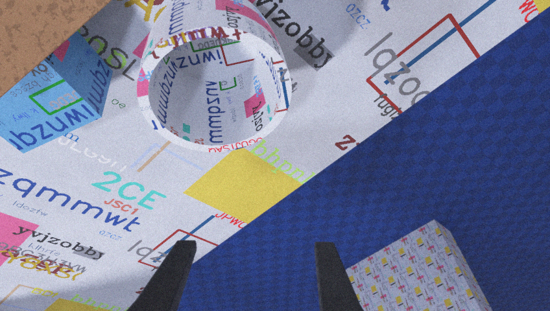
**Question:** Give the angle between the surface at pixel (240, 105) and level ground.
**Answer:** 85°

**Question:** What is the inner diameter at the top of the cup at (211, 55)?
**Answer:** 5.4 cm

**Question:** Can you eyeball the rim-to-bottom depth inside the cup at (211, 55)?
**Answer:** 4.5 cm

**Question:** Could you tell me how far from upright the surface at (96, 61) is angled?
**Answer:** 0°

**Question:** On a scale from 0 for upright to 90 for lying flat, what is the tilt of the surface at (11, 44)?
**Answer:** 46°

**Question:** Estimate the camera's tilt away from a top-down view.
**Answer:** 45°

